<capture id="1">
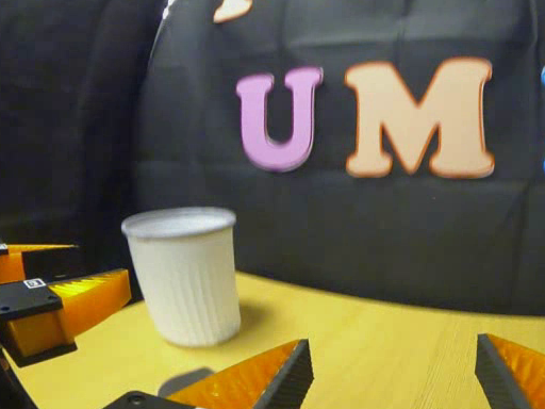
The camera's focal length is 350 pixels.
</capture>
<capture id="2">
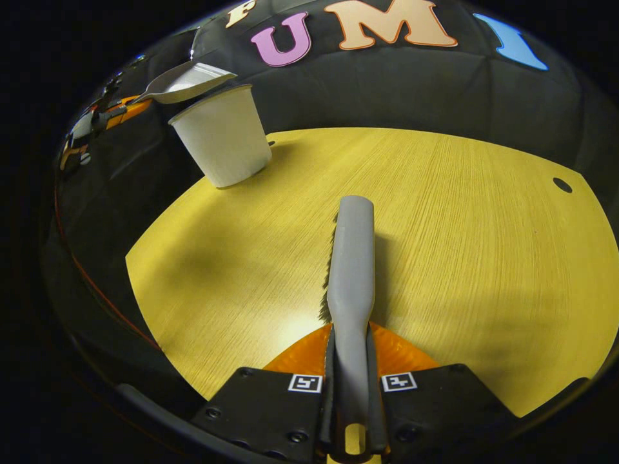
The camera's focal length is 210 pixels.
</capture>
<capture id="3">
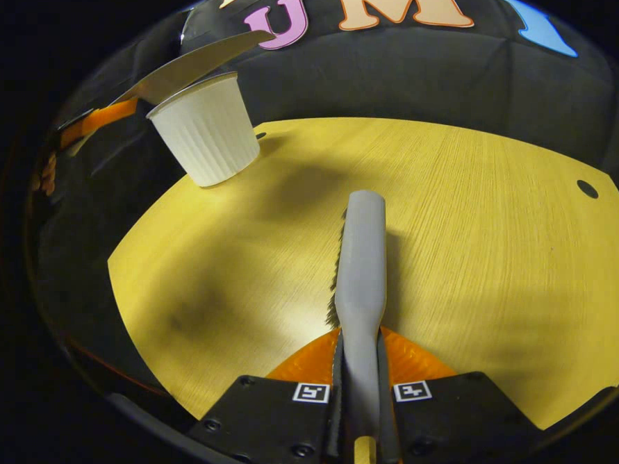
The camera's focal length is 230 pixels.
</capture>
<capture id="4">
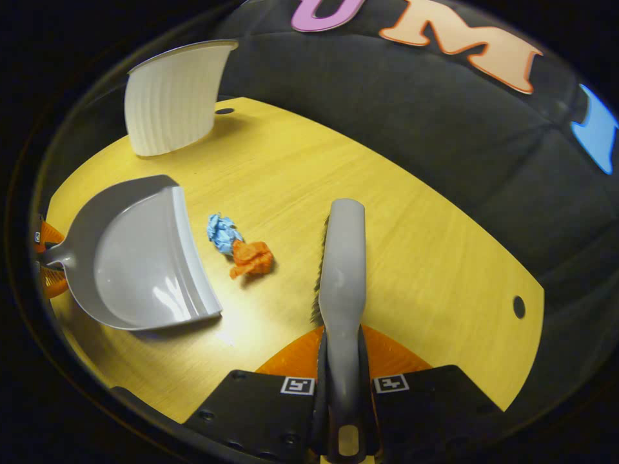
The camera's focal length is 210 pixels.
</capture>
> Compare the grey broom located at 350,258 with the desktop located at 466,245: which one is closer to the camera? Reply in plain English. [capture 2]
The grey broom is closer.
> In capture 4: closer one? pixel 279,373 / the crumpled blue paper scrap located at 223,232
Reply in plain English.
Pixel 279,373 is closer.
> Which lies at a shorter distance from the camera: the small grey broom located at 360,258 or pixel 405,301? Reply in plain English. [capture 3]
I'd say the small grey broom located at 360,258.
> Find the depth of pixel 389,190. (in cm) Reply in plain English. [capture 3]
Roughly 21.8 cm from the viewpoint.
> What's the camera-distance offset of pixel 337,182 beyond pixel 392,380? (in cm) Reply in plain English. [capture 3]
That's about 17.7 cm.
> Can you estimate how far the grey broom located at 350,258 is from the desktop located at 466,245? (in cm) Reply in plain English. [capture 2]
Around 12.4 cm, point to point.
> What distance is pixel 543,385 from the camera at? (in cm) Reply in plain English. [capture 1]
About 6.8 cm from the camera.
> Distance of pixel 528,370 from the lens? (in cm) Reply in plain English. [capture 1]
I'd estimate 7.9 cm.
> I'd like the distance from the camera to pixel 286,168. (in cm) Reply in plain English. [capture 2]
Around 34.9 cm.
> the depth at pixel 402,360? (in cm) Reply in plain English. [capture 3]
Roughly 8.4 cm.
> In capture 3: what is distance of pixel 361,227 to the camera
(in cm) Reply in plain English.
About 13.2 cm.
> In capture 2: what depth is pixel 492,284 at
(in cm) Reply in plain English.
The camera is 11.9 cm from pixel 492,284.
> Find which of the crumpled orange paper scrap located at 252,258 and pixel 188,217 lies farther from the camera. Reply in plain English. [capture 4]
Pixel 188,217 is further away.
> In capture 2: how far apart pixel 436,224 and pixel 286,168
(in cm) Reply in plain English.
Looks like 26.6 cm.
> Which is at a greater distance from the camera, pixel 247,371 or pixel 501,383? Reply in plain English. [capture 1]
Pixel 247,371, by depth.
